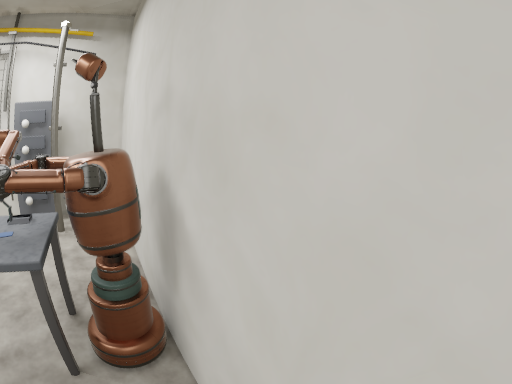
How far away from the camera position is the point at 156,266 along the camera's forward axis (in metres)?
1.69

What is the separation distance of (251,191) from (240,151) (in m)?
0.11

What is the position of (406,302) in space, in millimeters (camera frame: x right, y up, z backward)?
(205, -150, -298)

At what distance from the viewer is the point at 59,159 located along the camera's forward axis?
4.063ft

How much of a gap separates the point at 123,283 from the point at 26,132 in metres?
2.98

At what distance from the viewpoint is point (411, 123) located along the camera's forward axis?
28.6cm

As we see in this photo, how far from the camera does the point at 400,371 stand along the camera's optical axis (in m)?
0.29

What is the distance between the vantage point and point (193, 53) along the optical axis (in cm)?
90.5

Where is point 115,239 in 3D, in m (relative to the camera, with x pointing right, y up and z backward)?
(-0.645, -0.218, -1.084)

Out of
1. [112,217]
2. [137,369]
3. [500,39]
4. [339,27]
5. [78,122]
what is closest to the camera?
[500,39]

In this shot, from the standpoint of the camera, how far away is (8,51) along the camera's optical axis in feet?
7.10

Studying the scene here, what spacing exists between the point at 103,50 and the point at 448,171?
4.30m

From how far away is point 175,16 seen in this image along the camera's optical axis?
1151mm

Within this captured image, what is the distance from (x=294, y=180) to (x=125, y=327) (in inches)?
51.56

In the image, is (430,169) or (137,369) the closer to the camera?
(430,169)

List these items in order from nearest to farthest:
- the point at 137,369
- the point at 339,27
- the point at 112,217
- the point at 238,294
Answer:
the point at 339,27
the point at 238,294
the point at 112,217
the point at 137,369

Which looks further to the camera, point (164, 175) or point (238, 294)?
point (164, 175)

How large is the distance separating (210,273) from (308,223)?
51.5 cm

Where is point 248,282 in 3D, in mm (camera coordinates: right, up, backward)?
(-19, -230, -646)

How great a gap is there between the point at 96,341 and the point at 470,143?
1.75 metres

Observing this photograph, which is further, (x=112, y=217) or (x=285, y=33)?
(x=112, y=217)

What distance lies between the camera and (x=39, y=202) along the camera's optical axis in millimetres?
2819

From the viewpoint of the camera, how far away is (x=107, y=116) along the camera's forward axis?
3406 mm
